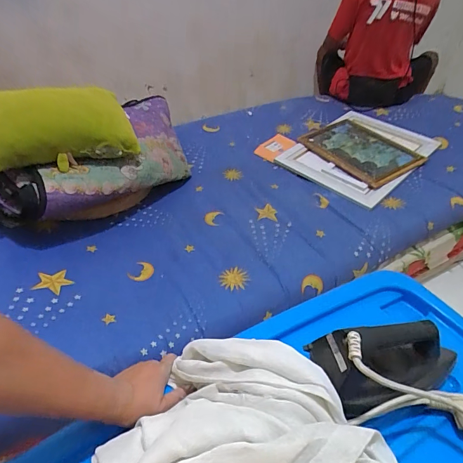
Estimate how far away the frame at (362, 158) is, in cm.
127.2
